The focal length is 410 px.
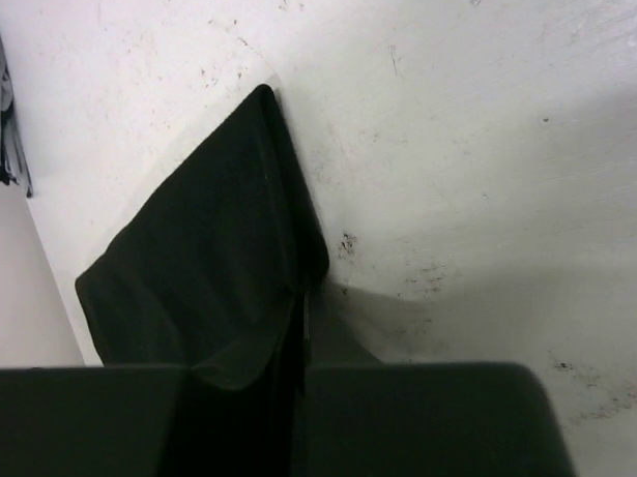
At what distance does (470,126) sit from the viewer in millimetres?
94

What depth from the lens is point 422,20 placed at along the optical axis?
0.095m

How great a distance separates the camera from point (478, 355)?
0.360 feet

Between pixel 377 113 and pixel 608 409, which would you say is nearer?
pixel 608 409

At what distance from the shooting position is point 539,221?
0.291 ft

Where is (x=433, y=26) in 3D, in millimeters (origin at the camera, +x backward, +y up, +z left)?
(-94, 49, -27)

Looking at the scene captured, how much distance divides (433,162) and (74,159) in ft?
1.203

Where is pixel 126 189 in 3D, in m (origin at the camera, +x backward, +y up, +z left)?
(-0.281, 0.034, 0.133)

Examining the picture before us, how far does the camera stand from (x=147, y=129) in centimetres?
22.8

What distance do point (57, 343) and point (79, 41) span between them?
63.9 centimetres

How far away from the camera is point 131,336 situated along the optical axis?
30.6 cm

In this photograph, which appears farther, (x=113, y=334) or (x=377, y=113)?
(x=113, y=334)

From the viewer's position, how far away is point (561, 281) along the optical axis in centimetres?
8.9

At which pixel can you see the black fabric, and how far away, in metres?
(200, 255), 0.199 metres

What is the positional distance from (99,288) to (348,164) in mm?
295

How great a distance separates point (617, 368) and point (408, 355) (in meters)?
0.056

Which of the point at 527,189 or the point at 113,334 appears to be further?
the point at 113,334

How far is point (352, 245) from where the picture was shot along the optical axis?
13.3 centimetres
